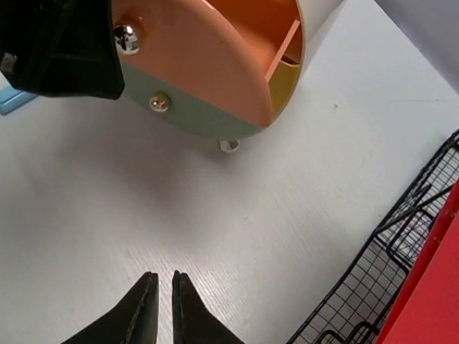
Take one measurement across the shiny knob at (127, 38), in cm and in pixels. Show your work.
Physical size: about 1.8 cm
Edges: (127, 24), (127, 54)
Size in the image = 54 - 24 = 30 px
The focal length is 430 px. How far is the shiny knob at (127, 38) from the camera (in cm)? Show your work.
Distance = focal length * physical size / size in the image = 430 * 1.8 / 30 = 25.8 cm
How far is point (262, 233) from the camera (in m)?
0.468
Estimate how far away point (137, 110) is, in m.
0.505
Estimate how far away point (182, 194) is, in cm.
47.4
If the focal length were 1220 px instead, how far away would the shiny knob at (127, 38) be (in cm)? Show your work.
Distance = focal length * physical size / size in the image = 1220 * 1.8 / 30 = 73.2 cm
